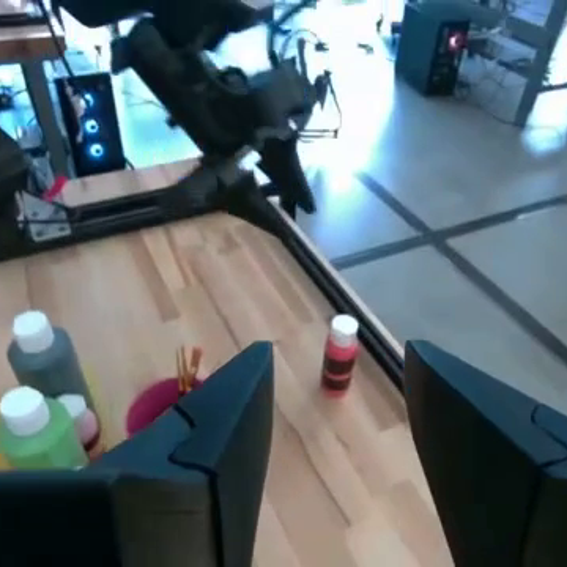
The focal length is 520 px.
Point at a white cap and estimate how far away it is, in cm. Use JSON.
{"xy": [25, 416], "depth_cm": 34.1}
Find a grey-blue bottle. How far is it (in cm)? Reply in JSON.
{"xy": [43, 359], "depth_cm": 40.7}
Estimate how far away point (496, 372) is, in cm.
170.4
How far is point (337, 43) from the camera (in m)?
4.148
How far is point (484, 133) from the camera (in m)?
3.105
